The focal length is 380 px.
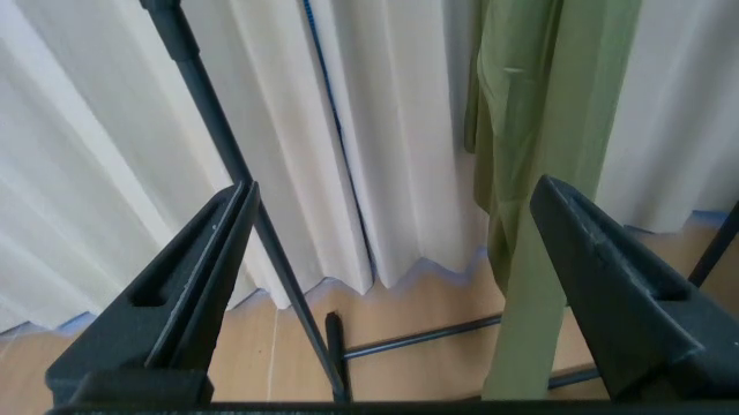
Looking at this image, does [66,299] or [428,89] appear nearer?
[428,89]

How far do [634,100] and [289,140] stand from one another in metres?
0.668

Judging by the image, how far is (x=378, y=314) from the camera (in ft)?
3.049

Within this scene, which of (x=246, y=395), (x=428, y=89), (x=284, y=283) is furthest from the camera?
(x=246, y=395)

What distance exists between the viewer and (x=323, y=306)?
0.972 metres

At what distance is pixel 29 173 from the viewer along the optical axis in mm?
684

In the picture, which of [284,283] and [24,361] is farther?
[24,361]

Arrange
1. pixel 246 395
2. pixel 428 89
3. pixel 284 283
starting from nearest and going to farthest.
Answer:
pixel 284 283, pixel 428 89, pixel 246 395

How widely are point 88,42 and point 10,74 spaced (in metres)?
0.169

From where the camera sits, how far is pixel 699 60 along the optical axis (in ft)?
2.173

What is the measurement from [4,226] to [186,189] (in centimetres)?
39.7

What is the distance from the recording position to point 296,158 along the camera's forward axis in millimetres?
770

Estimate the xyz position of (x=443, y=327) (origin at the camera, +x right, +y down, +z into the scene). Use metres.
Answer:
(0.178, 0.282, 0.870)

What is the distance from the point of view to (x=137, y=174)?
2.301 ft

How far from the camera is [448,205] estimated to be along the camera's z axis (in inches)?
32.49

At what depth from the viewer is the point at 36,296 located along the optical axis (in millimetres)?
937

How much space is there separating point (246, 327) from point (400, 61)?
751 mm

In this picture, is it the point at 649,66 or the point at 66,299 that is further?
the point at 66,299

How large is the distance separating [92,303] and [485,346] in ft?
3.286

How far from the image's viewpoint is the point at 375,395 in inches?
31.69

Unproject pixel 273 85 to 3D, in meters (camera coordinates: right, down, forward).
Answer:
(-0.171, -0.220, 0.670)

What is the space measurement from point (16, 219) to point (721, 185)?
160.5cm

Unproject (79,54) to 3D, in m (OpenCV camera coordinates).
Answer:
(-0.446, -0.236, 0.566)
